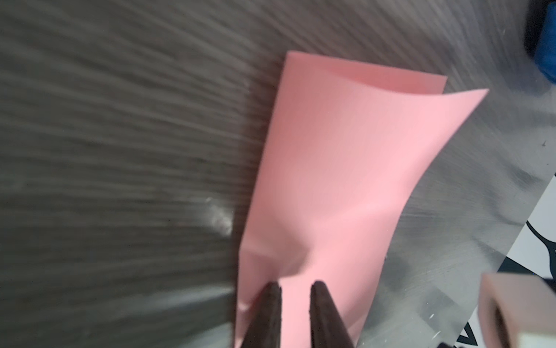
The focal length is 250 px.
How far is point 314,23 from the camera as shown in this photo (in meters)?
0.06

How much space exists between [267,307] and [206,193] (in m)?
0.04

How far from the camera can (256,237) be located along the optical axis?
82 mm

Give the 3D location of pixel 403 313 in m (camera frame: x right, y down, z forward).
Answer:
(0.113, 0.116, 0.221)

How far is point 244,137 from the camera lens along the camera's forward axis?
0.07 metres

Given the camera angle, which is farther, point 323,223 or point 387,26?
point 323,223

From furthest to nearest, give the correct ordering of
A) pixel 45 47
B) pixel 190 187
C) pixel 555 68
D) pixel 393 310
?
pixel 393 310 > pixel 555 68 > pixel 190 187 > pixel 45 47

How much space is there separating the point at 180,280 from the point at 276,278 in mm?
36

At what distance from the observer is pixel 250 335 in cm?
7.0

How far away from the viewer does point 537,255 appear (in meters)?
0.53

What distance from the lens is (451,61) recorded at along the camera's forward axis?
10.3cm

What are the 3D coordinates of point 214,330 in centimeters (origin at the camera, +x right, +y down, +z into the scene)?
(-2.2, 5.1, 9.1)

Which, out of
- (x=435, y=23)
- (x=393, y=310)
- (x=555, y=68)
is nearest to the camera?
(x=435, y=23)

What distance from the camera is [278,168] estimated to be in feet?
0.24

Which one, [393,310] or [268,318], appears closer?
[268,318]

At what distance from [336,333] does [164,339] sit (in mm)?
52

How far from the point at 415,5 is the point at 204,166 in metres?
0.08

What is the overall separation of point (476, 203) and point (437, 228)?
70 millimetres

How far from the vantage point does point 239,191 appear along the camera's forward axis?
0.236 feet

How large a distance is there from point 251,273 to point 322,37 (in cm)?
7.4

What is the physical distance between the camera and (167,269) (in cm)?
7.0

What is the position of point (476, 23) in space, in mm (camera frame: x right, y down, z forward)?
(89, -63, 101)

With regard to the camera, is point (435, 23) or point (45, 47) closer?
point (45, 47)
